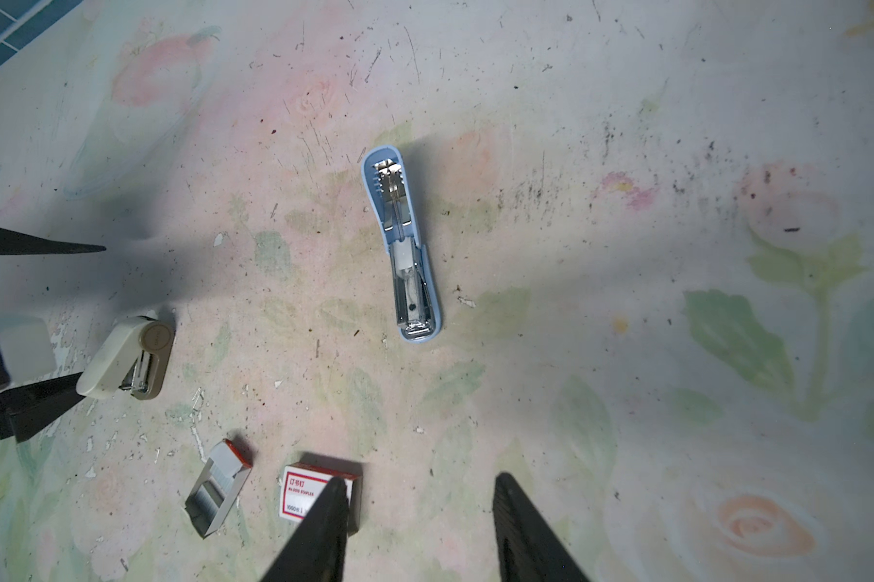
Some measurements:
**If the red-and-white box seen at (x=306, y=477) stays put, which way does the stapler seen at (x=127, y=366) go to reach it, right or left?**
Right

**Taking the red-and-white box seen at (x=306, y=477) as the starting point, is the stapler up or down in the frame?**
Up

**i'm wondering: would 4 inches forward leave the fingertips short of the stapler? True or false?**
True

